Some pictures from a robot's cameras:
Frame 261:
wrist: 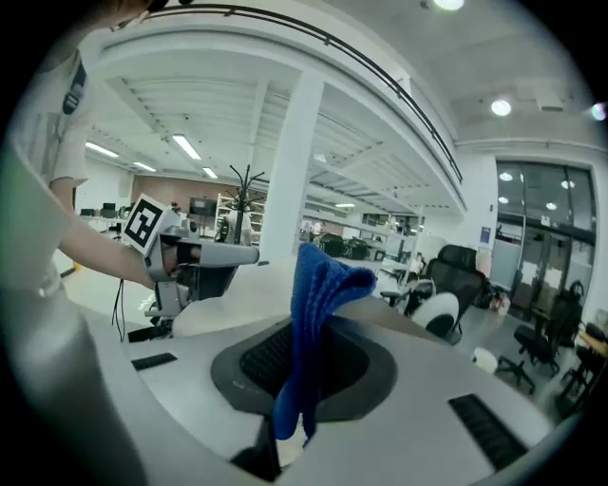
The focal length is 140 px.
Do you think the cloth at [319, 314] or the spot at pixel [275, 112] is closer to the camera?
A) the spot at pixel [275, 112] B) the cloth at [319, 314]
B
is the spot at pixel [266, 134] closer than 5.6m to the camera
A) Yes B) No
A
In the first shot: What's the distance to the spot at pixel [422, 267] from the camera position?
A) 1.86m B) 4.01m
B
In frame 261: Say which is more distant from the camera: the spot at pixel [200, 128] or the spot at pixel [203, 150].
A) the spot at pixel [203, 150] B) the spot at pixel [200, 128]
A
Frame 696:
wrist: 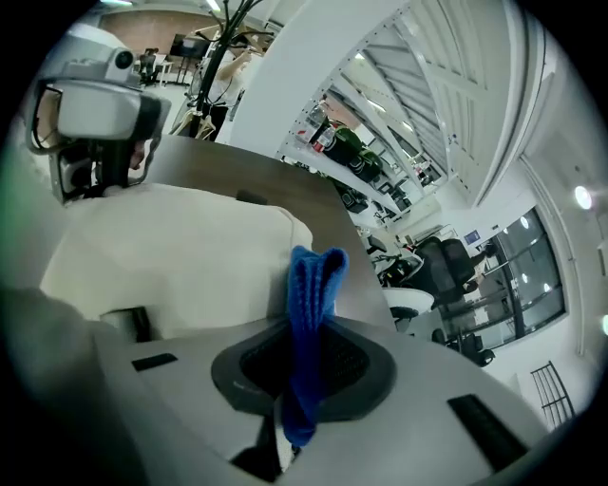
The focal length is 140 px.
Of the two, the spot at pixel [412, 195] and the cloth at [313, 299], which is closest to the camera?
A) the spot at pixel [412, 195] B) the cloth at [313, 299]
B
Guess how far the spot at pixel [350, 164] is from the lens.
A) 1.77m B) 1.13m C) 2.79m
B
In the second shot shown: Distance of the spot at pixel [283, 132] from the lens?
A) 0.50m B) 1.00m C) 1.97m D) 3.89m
A
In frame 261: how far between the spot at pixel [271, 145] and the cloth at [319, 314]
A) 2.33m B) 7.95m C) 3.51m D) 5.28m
C
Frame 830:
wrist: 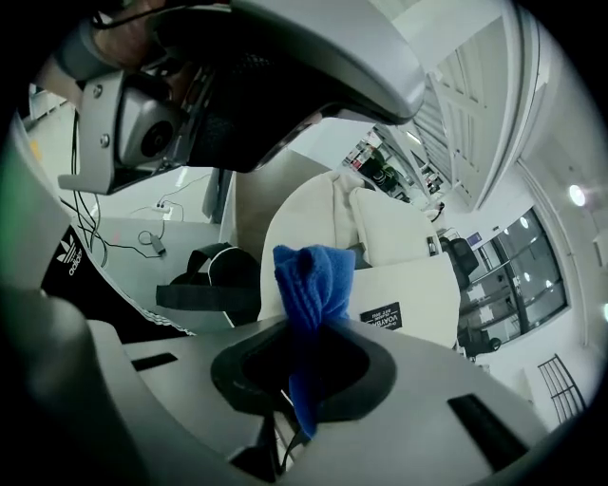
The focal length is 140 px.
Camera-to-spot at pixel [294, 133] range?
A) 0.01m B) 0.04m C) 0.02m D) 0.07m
D
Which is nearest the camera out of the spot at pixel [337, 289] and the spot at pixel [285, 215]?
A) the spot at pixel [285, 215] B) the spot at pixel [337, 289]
B
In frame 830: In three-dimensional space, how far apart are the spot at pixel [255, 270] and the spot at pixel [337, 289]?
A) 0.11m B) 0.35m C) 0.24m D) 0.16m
A
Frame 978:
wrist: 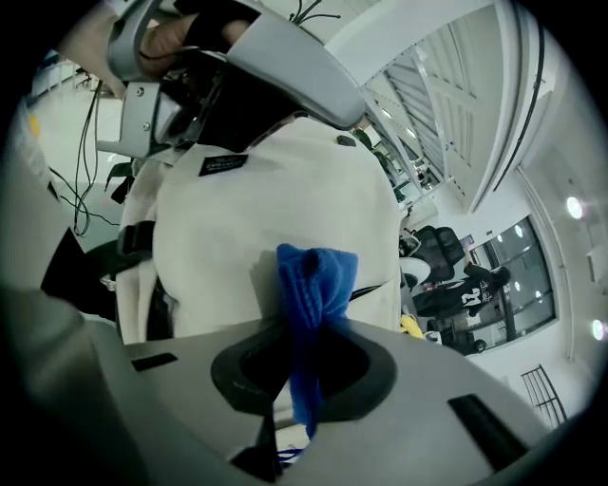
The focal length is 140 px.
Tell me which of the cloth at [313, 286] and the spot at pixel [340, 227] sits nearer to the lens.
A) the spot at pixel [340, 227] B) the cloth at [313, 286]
B
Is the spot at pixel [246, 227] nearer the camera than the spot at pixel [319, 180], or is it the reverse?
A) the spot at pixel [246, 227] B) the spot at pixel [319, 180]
A
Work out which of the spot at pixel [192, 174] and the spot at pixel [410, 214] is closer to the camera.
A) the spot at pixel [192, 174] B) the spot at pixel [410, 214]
A
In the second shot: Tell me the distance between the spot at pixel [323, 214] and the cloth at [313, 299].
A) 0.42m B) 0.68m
A
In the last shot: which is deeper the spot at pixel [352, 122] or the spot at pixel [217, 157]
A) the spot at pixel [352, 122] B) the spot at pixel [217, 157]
B
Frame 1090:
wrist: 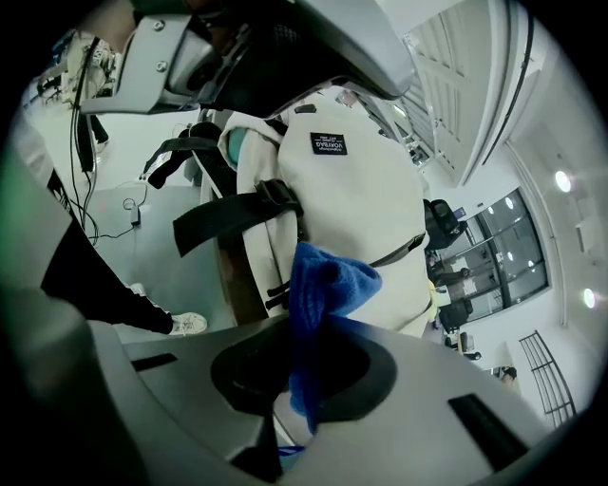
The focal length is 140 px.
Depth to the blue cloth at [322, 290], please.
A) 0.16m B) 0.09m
B
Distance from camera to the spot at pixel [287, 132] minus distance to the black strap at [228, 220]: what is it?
0.03m.
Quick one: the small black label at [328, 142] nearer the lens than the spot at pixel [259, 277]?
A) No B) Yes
A
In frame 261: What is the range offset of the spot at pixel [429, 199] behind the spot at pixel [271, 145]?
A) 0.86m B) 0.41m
A
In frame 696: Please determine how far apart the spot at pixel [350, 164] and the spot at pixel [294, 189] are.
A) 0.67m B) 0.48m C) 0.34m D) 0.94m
D
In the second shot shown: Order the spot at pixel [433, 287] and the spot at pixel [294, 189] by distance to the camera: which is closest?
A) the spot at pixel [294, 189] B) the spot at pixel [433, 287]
A
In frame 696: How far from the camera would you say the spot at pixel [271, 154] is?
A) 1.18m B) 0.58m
B
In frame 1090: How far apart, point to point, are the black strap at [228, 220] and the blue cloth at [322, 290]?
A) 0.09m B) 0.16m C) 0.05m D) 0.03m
A
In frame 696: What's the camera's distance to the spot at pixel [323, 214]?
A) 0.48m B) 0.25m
A
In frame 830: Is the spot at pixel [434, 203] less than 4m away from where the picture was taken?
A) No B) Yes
B
